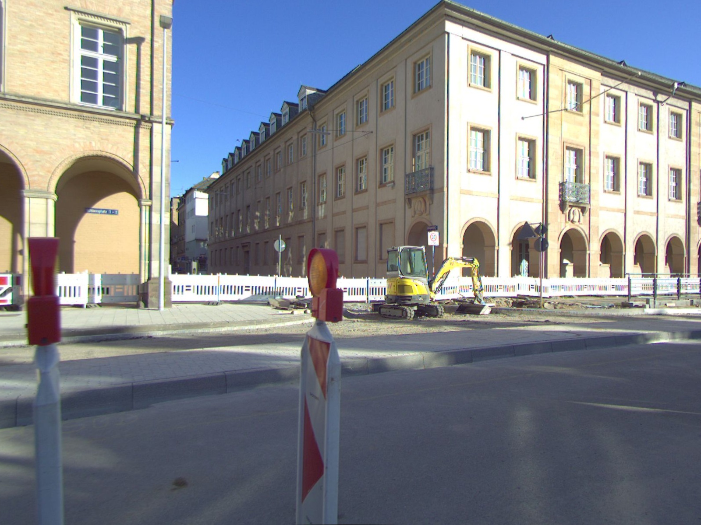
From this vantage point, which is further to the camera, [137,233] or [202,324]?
[137,233]

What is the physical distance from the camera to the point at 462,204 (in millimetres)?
20882

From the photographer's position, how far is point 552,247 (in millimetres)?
23734

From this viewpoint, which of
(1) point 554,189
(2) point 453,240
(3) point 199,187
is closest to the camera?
(2) point 453,240

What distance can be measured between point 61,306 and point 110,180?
526 cm

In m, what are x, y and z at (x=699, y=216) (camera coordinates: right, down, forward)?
(24.33, -3.10, 30.28)

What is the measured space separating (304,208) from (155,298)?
20882mm

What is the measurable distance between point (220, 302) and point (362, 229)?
13.0 m

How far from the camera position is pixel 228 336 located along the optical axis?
389 inches

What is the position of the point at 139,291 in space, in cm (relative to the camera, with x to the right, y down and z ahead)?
(-682, 89, 1390)

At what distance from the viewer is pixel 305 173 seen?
110ft

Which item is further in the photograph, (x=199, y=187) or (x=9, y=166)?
(x=199, y=187)

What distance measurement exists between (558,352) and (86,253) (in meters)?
15.9

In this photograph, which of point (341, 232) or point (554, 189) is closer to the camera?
point (554, 189)

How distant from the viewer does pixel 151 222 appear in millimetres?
14009

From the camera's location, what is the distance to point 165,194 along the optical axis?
1422cm

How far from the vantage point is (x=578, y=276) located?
24424mm

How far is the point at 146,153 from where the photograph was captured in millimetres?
14007

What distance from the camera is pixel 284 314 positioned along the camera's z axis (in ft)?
41.1

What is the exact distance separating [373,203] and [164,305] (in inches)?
569

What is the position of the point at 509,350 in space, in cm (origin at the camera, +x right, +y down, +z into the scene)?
(278, 148, 755)

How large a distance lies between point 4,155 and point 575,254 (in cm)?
2744

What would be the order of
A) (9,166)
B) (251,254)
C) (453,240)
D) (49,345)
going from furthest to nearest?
(251,254) > (453,240) > (9,166) > (49,345)
